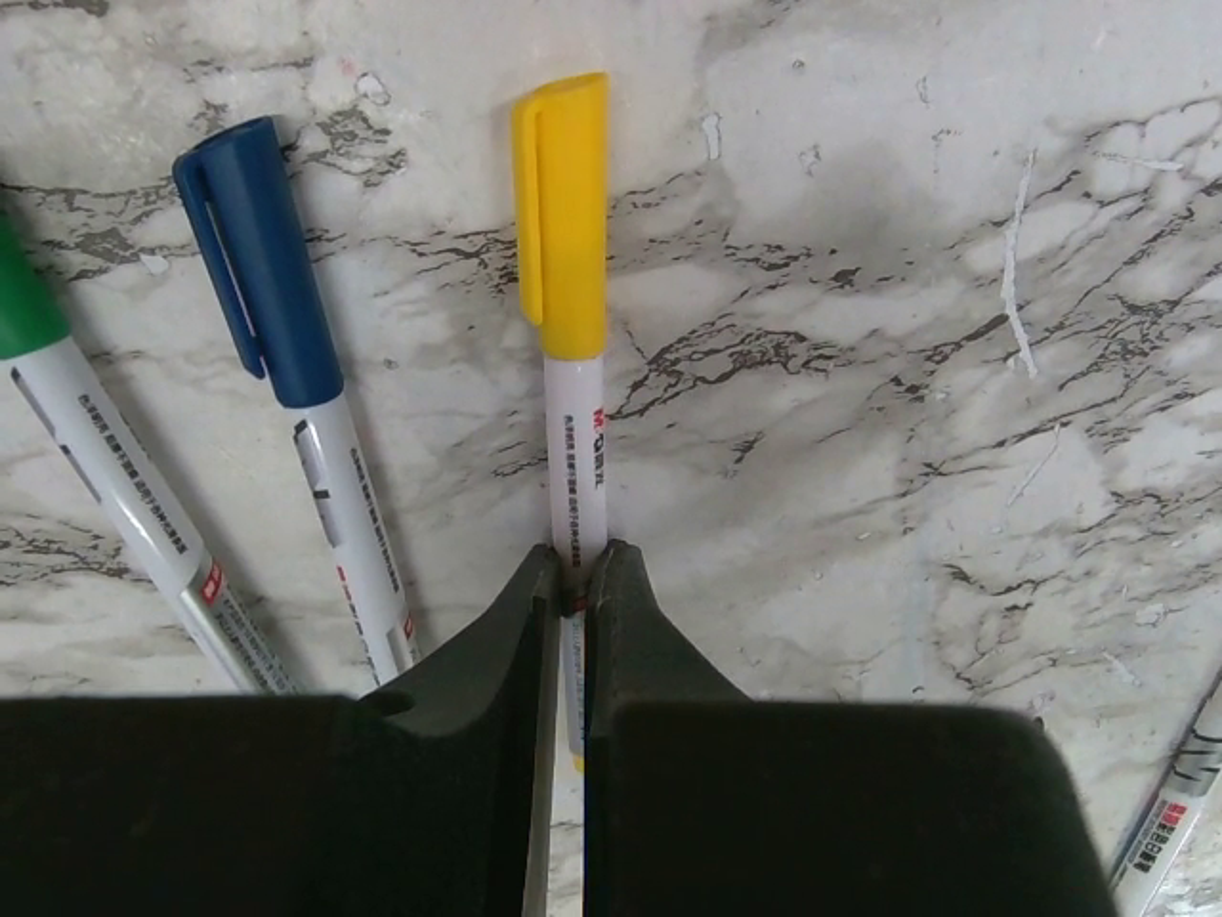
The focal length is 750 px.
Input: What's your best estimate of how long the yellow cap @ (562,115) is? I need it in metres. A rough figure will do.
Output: Estimated 0.04 metres.
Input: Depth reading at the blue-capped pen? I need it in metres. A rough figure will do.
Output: Estimated at 0.10 metres.
